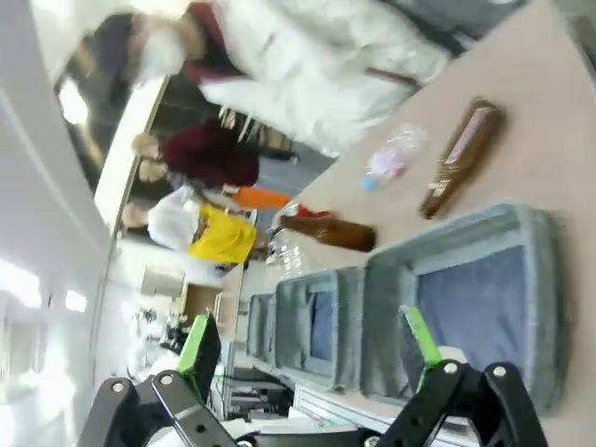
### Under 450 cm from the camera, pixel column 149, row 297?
Nope

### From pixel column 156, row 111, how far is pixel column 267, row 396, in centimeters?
581.0 cm

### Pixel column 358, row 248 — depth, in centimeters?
65.3 cm

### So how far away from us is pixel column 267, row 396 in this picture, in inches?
102.0 in

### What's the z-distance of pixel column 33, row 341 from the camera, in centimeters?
241.1 cm

